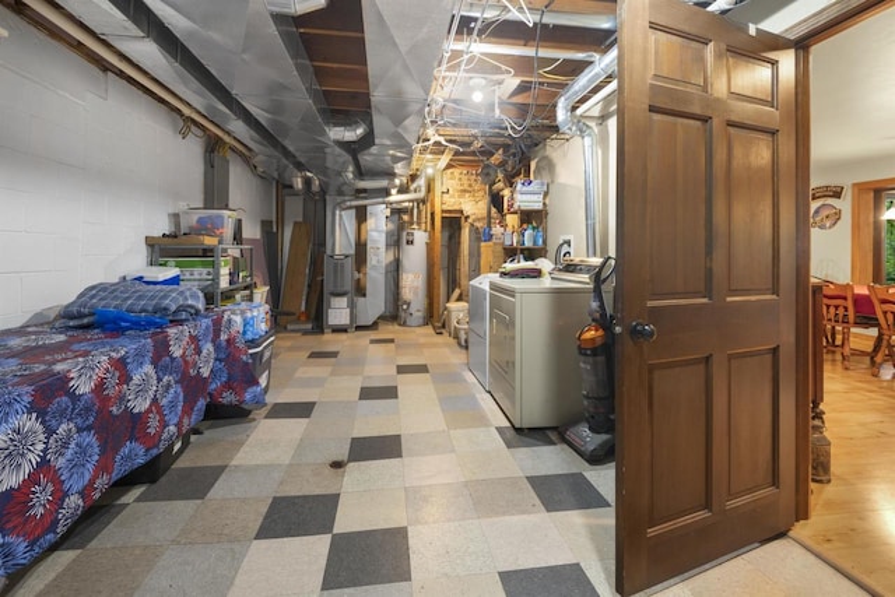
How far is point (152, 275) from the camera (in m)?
2.775
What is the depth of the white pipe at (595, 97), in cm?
321.1
